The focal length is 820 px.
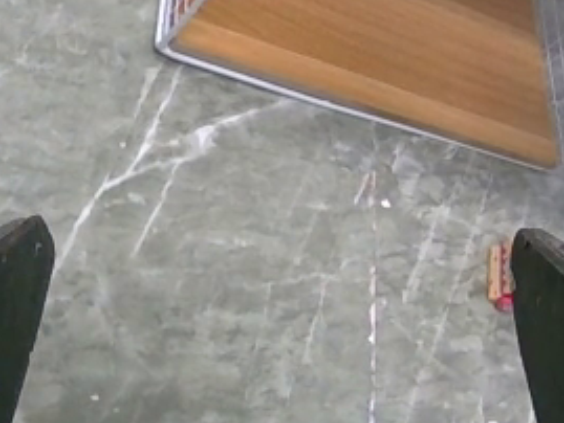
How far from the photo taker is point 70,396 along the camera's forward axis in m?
0.370

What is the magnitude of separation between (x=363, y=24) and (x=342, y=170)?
102mm

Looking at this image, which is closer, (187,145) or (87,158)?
(87,158)

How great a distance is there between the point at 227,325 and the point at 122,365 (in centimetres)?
5.8

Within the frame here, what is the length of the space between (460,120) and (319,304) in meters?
0.170

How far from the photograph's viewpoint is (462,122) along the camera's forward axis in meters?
0.537

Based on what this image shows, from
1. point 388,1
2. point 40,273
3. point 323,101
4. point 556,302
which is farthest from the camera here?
point 388,1

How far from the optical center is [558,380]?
12.0cm

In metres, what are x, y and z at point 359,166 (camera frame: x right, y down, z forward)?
(0.047, -0.028, 0.497)

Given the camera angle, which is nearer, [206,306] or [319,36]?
[206,306]

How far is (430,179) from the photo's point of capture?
0.523 m

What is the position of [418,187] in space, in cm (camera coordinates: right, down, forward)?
(8.6, -1.6, 51.5)

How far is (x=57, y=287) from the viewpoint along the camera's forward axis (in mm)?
383

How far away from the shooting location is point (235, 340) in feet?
1.372

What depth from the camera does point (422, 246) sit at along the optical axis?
50.1cm

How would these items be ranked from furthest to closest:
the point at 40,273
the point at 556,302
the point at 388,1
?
the point at 388,1
the point at 40,273
the point at 556,302

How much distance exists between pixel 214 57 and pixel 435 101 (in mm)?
157

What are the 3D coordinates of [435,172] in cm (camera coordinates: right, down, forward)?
(9.9, -2.5, 52.7)

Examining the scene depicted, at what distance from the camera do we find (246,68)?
466mm

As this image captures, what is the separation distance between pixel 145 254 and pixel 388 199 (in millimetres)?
162

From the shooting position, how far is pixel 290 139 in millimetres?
478

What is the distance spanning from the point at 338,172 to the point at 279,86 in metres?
0.061

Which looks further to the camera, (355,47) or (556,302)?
(355,47)
